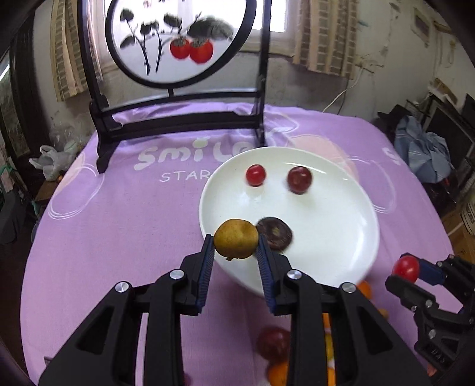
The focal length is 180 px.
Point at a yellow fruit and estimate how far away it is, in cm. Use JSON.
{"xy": [236, 239], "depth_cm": 10.7}
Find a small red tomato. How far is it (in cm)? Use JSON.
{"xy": [256, 172], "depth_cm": 26.9}
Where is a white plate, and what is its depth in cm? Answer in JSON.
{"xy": [332, 221], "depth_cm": 24.2}
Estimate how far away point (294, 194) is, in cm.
27.6
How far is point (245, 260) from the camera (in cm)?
20.3
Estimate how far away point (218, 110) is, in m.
0.44
